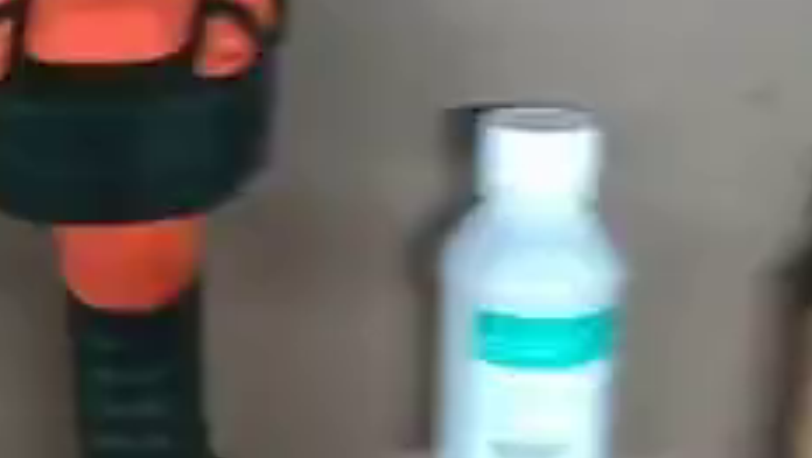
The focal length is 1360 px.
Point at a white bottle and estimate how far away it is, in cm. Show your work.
Location: (537, 274)
Opposite edges: (443, 302), (613, 316)
Size in pixels = √((613 − 443)² + (316 − 302)²) = 171 px
True size ≈ 4.2 cm
Depth = focal length × true size / size in pixels = 1360 × 4.2 / 171 = 33.4 cm
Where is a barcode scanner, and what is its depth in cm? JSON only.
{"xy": [117, 50], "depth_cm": 27.6}
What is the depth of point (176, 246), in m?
0.296
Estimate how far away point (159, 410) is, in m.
0.306
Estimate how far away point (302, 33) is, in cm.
35.7
